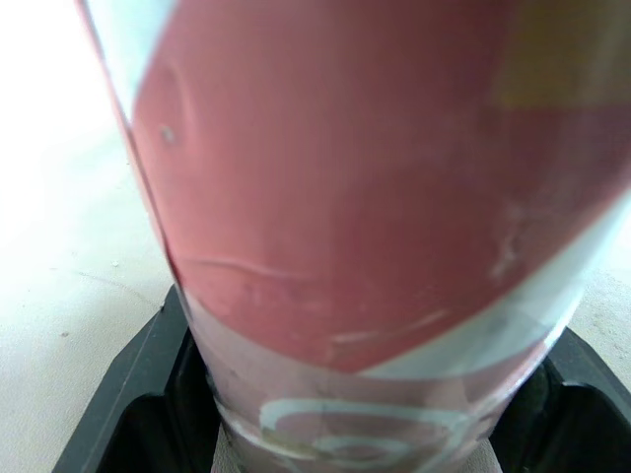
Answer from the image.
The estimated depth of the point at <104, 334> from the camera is 101 millimetres.
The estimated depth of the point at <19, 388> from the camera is 90 millimetres.
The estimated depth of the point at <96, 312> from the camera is 105 millimetres.
